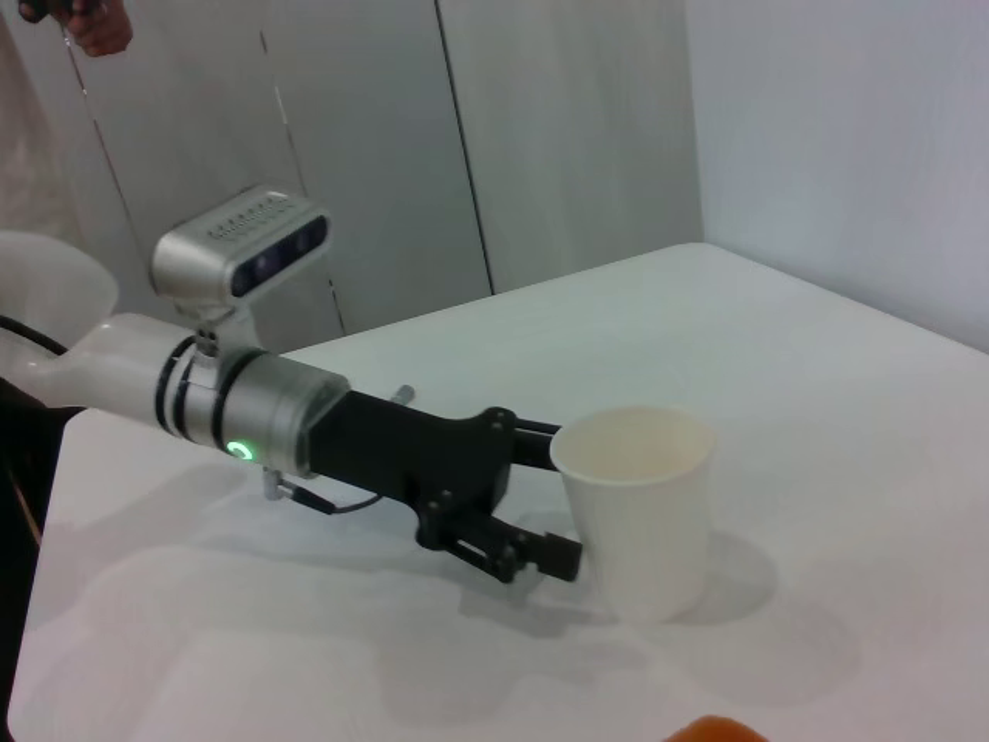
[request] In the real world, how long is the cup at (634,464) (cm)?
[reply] Roughly 10.1 cm
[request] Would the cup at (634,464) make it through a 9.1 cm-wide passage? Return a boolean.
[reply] True
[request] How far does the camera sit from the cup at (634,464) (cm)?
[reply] Roughly 45.1 cm
